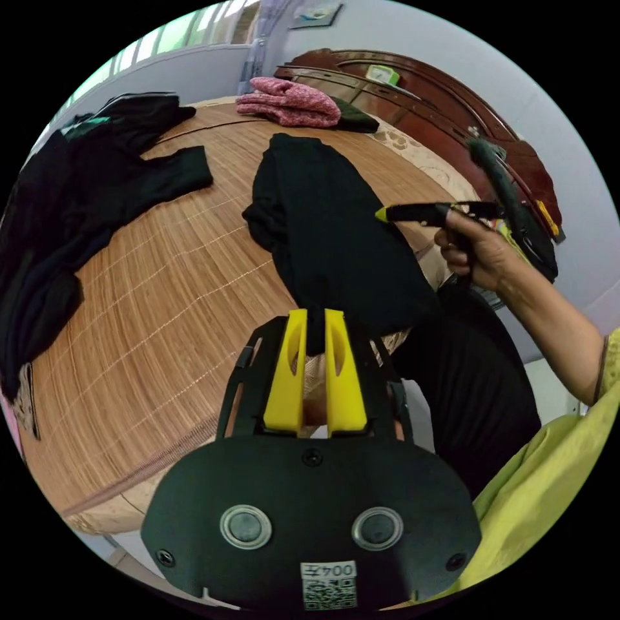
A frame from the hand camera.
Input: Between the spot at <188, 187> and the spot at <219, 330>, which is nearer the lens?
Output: the spot at <219, 330>
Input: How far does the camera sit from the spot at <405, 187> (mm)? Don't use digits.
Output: four hundred fifty-eight millimetres
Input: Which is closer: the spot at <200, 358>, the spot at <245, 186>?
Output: the spot at <200, 358>
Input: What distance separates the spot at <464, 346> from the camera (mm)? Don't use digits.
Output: two hundred seventy-seven millimetres
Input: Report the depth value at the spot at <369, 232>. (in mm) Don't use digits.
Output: two hundred eighty millimetres
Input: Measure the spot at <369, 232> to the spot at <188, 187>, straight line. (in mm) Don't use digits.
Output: three hundred fifty-two millimetres
